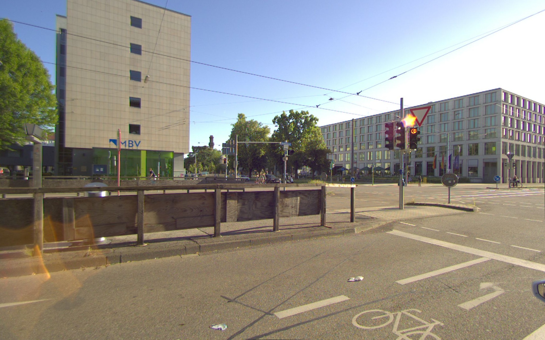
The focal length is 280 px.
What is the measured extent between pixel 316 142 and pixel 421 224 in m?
52.6

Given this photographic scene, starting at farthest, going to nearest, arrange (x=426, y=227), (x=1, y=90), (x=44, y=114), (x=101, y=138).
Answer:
(x=101, y=138)
(x=44, y=114)
(x=1, y=90)
(x=426, y=227)

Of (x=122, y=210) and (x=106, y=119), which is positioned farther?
(x=106, y=119)

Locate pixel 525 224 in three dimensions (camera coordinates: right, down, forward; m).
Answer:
(7.50, 1.52, 8.34)

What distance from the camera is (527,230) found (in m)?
7.38

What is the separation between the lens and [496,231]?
23.8ft

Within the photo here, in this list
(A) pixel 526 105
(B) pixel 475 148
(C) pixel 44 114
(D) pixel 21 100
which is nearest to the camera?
(D) pixel 21 100

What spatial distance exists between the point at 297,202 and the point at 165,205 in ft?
10.1

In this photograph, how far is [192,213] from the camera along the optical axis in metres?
5.54

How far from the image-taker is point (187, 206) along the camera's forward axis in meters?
5.49

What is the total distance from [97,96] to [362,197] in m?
33.3

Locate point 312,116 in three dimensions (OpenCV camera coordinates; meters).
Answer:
(9.17, -13.11, 68.52)

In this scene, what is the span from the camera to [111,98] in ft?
113

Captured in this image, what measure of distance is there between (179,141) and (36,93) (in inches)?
612

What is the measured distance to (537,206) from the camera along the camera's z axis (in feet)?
42.7

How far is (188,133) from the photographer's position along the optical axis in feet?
128

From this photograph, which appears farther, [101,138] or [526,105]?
[526,105]

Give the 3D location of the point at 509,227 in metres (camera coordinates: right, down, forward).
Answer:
(6.61, 1.51, 7.87)

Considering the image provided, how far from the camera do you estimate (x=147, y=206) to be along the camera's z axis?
5123mm

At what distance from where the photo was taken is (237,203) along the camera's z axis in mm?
6045

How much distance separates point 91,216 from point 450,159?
91525 mm

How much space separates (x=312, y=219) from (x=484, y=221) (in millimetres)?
5615

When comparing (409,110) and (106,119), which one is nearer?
(409,110)
